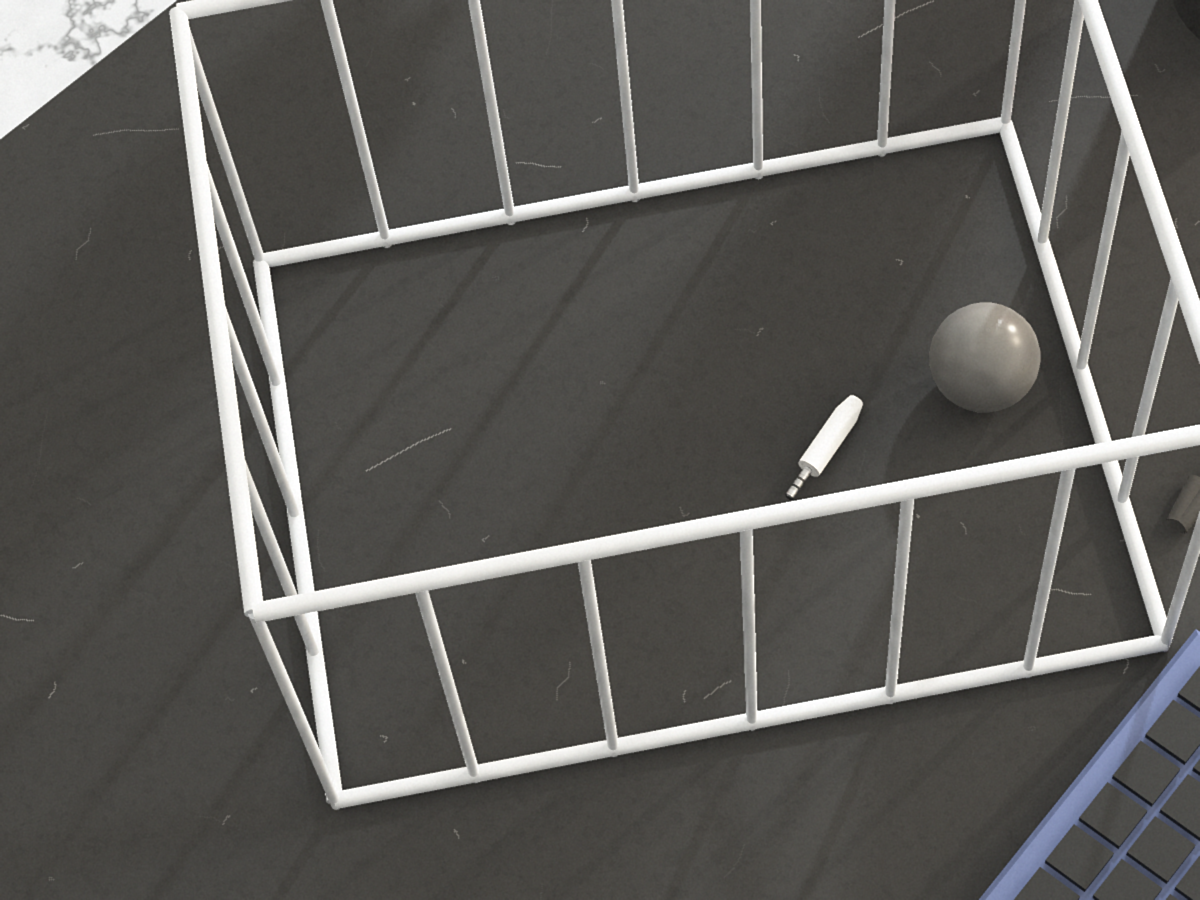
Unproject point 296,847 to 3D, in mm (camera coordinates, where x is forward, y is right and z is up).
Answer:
(899, -104, -136)

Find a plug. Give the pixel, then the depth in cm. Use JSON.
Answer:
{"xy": [826, 442], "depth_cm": 95.0}

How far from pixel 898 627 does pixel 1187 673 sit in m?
0.112

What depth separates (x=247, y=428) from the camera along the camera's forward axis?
97.8cm

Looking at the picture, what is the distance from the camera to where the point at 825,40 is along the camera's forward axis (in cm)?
104.5

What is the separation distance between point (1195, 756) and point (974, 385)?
152mm

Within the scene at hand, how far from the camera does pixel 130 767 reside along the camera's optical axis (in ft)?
3.008

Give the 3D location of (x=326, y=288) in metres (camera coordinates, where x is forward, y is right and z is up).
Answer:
(1.005, -0.105, 0.062)

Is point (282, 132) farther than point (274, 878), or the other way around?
point (282, 132)

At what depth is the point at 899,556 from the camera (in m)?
0.807

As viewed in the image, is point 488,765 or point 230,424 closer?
point 230,424

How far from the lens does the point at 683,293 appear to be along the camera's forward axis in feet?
3.260

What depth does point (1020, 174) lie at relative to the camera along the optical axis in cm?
100.1

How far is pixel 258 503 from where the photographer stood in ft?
2.696

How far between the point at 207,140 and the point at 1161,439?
0.436 metres

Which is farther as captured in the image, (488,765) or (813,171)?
(813,171)

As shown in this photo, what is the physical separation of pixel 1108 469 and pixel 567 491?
0.640 feet

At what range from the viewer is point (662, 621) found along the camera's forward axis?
93.0 cm
